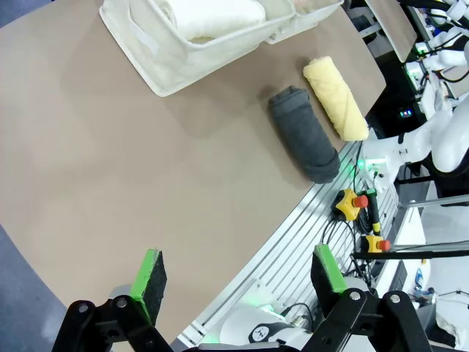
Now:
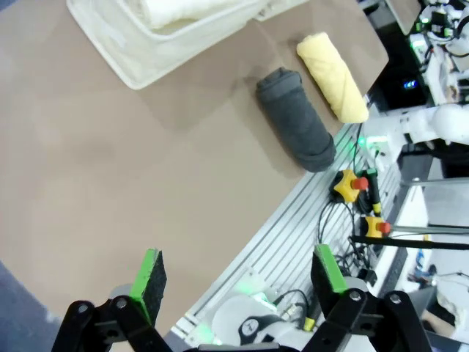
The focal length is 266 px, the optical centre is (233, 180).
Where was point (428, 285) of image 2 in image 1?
[428, 303]
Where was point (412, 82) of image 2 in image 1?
[408, 111]
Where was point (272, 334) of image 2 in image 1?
[283, 338]
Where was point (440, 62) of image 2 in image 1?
[435, 89]
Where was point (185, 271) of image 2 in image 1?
[201, 272]
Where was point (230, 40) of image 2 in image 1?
[245, 60]
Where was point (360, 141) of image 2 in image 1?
[360, 163]
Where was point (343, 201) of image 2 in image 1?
[344, 219]
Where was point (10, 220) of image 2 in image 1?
[30, 208]
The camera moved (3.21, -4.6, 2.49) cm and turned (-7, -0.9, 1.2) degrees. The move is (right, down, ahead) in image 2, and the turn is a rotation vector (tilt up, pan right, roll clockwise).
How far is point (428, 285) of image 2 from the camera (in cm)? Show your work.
In image 1: (428, 303)
Lens distortion: too large to triangulate
Estimated depth: about 90.7 cm
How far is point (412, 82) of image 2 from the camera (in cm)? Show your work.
In image 1: (408, 111)
Lens distortion: too large to triangulate
Estimated depth: about 232.9 cm
